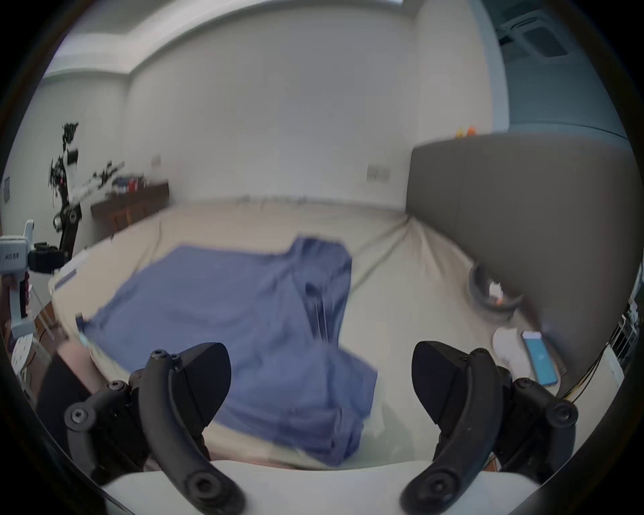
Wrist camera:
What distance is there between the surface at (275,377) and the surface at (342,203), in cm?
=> 129.0 cm
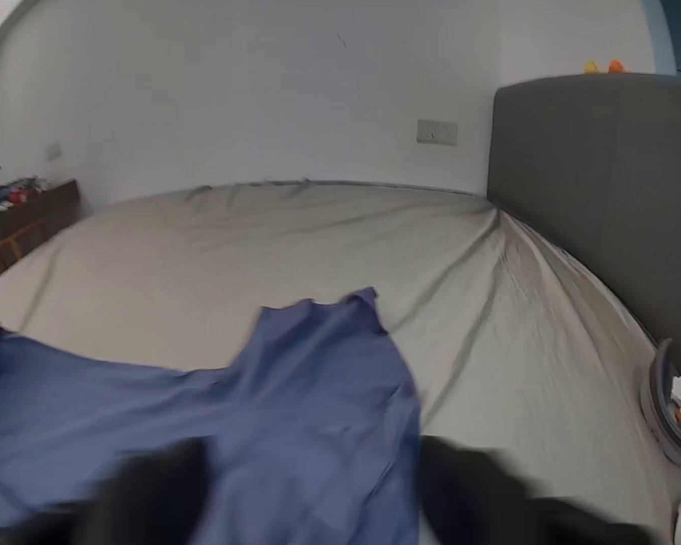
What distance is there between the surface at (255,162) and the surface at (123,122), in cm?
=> 79.1 cm
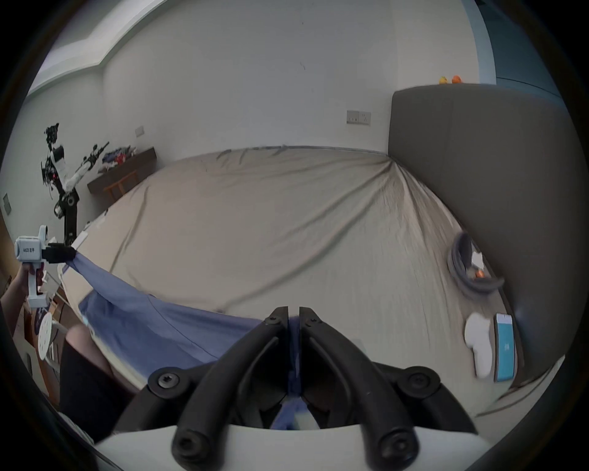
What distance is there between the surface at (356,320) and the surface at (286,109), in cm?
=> 133.6 cm
